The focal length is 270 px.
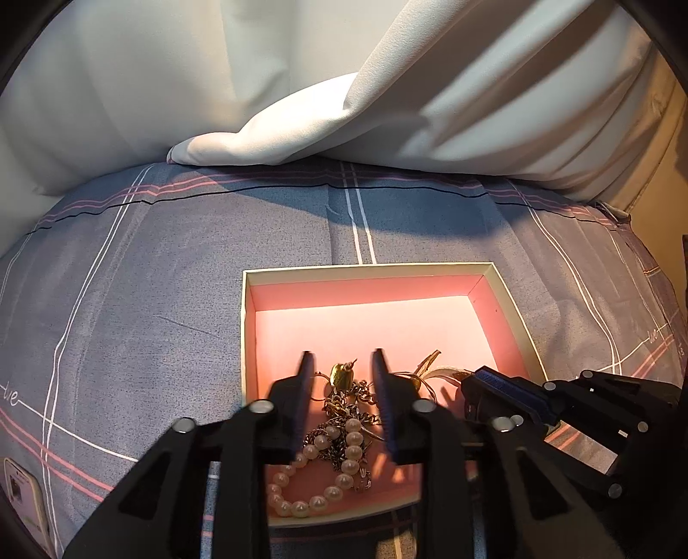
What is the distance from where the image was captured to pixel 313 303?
20.1cm

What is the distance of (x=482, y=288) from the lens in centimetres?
21.5

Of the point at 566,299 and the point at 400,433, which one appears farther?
the point at 566,299

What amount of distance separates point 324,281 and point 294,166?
0.674ft

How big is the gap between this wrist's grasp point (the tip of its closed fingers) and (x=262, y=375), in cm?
7.2

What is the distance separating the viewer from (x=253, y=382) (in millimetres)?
146

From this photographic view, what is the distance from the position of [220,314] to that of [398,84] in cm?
23.1

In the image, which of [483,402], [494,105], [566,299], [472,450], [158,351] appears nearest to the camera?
[472,450]

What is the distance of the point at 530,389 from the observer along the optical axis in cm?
10.3

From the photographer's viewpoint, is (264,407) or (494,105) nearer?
(264,407)

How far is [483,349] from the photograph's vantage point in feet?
0.669

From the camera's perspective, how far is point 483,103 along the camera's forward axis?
0.186m

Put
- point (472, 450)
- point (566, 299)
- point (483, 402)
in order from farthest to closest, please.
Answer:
point (566, 299) > point (483, 402) > point (472, 450)

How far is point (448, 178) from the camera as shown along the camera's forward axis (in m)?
0.334

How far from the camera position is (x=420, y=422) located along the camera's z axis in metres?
0.073

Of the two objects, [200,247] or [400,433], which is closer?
[400,433]

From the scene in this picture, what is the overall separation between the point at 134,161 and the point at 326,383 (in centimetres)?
43.7

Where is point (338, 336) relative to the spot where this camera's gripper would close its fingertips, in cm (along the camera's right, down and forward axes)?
(-0.4, -0.1, 6.4)

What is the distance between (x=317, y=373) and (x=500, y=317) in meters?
0.153

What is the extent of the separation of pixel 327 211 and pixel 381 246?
6.7 cm

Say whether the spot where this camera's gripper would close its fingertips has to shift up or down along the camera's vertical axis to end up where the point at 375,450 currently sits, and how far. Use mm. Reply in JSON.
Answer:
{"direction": "down", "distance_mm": 70}

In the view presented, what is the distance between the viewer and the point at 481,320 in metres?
0.217

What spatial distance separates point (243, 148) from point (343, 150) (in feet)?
0.414

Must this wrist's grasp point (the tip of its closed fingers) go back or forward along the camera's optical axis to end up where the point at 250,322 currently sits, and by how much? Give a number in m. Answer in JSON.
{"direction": "forward", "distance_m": 0.034}

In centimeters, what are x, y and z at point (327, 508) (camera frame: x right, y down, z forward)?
(-0.9, 11.2, 10.1)

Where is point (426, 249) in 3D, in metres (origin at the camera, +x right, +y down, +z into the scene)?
(0.084, -0.041, 0.259)

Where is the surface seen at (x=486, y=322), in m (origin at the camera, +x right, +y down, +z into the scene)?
(0.127, 0.029, 0.211)
